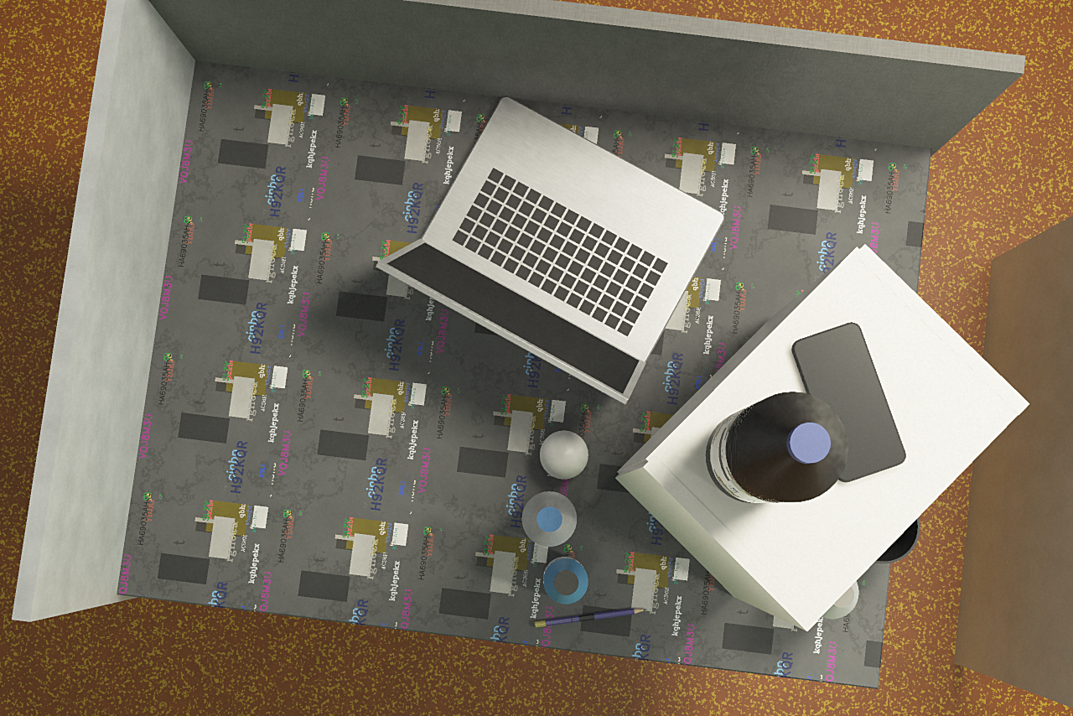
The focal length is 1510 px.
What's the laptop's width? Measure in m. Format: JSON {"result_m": 0.34}
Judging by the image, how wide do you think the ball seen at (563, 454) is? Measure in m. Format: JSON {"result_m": 0.06}
